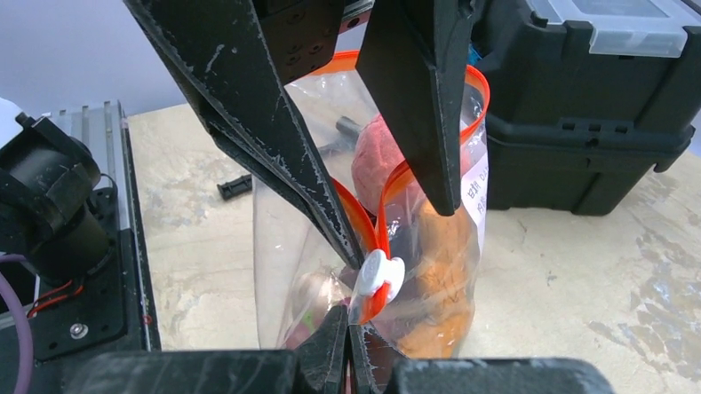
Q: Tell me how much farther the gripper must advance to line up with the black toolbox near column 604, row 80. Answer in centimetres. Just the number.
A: 22.7
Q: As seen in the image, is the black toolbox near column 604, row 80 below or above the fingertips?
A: above
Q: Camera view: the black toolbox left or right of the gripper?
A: right
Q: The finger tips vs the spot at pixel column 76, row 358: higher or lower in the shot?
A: higher
